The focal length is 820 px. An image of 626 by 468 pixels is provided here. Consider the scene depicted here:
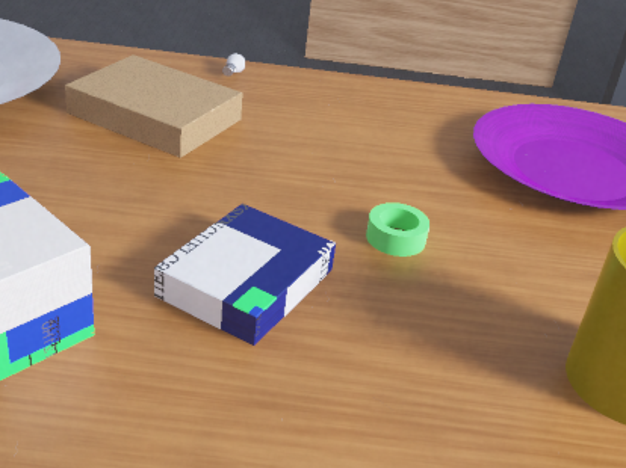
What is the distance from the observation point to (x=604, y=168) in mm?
800

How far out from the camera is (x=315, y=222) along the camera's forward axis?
2.208 ft

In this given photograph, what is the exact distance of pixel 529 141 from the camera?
0.83 meters

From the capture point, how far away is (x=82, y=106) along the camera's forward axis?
766 mm

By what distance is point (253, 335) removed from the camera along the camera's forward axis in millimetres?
538

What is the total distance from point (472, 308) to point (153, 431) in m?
0.25

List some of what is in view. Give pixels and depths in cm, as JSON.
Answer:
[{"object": "box", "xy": [154, 104], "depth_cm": 74.9}]

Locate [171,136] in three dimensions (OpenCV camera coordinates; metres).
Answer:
(-0.126, -0.087, 0.727)

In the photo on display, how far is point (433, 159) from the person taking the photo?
0.79 m

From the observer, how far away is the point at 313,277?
59.2 cm

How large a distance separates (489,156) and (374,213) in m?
0.16

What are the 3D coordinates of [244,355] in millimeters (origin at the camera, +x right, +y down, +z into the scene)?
(-45, 80, 535)

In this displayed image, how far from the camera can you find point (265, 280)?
0.56 m
